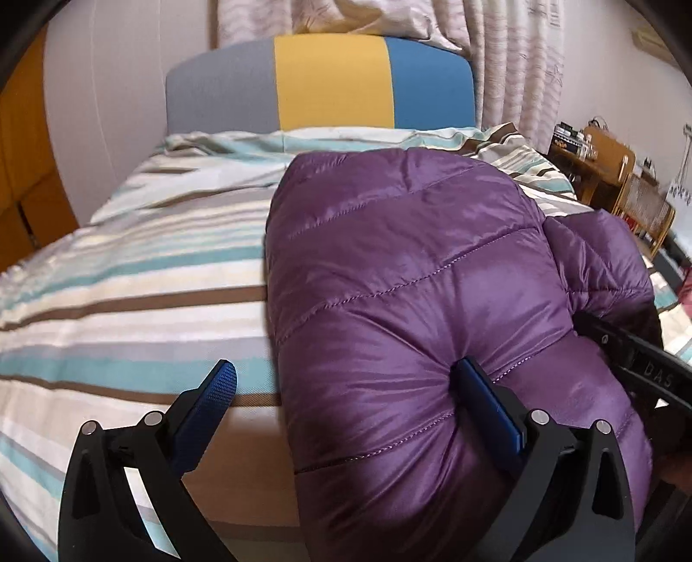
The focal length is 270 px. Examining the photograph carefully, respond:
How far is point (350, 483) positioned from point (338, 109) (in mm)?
963

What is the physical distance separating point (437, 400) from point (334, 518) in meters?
0.063

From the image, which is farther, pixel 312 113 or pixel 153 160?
pixel 312 113

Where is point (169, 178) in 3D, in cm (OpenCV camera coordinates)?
(-35.3, -22.2, 41.4)

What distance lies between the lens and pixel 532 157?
0.667 metres

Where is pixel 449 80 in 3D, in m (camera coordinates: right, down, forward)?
(0.415, -0.844, 0.773)

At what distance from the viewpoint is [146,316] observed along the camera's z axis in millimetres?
168

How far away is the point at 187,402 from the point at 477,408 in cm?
10.8

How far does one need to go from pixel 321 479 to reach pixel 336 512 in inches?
0.61

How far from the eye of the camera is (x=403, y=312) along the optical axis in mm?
116

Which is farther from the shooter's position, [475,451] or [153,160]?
[153,160]

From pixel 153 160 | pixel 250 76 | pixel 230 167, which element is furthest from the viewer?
pixel 250 76

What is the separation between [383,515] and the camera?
0.224ft

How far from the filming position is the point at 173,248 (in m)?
0.227

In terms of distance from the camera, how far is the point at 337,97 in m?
0.737

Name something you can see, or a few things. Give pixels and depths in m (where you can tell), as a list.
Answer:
- purple quilted jacket (402, 276)
- padded headboard (320, 82): 0.695 m

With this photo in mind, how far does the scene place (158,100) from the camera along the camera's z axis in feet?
2.502

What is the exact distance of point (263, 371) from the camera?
0.149m
